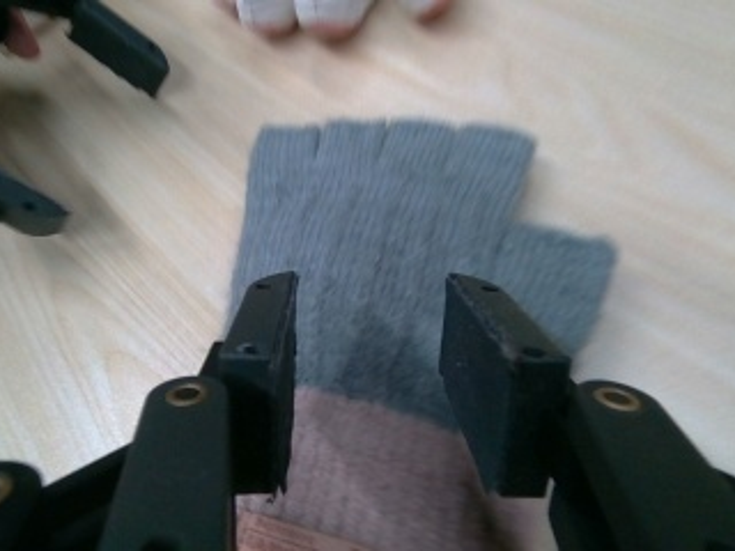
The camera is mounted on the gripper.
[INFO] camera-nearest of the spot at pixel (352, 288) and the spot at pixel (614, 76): the spot at pixel (352, 288)
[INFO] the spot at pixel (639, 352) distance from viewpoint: 0.145 m
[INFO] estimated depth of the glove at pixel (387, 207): 0.164 m
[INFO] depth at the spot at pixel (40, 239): 0.193 m
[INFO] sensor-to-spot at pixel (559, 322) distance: 0.132 m
